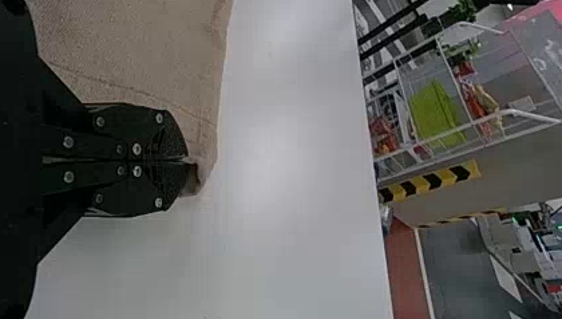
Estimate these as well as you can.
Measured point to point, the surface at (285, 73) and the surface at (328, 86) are 13.3 centimetres apart.
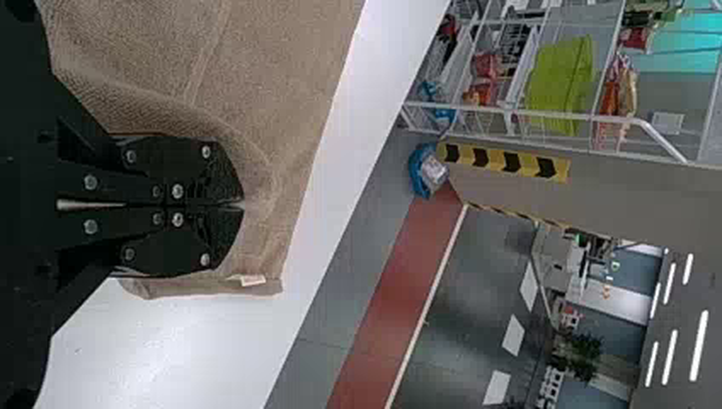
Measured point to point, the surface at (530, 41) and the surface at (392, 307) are 179.8 centimetres apart.
